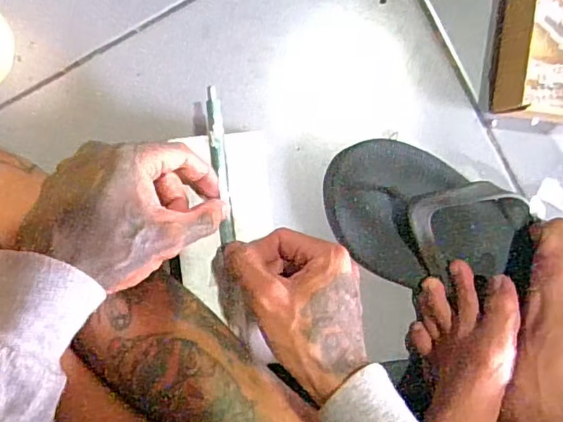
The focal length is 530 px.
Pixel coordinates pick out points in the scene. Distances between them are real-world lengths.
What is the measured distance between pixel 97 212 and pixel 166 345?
0.334 feet

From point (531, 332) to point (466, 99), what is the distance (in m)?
0.199

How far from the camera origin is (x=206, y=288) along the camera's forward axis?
40.3 centimetres

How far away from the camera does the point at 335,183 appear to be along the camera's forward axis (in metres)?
0.443

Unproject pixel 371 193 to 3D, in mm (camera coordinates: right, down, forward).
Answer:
(74, -15, 436)

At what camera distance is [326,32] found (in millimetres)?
433

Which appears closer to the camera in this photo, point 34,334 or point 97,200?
point 34,334

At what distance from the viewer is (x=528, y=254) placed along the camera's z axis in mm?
432

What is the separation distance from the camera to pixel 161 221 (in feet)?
1.072

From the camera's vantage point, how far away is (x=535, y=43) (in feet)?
1.480

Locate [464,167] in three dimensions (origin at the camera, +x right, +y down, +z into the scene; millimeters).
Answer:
(156, -37, 451)

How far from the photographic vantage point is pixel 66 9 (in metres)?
0.414

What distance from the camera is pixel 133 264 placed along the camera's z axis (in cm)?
31.4

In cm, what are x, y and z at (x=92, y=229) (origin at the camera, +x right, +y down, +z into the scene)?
(-10.8, 1.1, 30.2)

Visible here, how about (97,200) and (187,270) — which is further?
(187,270)

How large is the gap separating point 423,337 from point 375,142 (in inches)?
6.73

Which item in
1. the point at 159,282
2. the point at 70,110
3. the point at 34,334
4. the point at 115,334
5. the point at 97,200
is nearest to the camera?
the point at 34,334

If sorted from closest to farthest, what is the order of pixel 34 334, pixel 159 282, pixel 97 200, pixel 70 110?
pixel 34 334
pixel 97 200
pixel 159 282
pixel 70 110

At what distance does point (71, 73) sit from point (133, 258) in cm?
18.8

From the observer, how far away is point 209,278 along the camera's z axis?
1.322 feet

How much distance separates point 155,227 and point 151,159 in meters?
0.043

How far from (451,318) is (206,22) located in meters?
0.312

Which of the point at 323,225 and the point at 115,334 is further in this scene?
the point at 323,225
